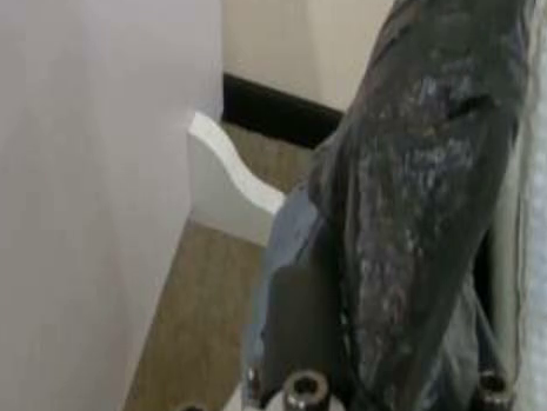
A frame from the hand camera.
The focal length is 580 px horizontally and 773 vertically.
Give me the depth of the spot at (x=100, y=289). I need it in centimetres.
39.2 centimetres
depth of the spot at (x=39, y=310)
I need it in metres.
0.312 metres
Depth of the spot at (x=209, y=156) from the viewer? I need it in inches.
21.6 inches
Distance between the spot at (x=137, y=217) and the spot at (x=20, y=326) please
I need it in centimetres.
15.2 centimetres
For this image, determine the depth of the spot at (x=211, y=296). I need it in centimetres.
56.6 centimetres
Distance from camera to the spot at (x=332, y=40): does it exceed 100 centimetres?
nope
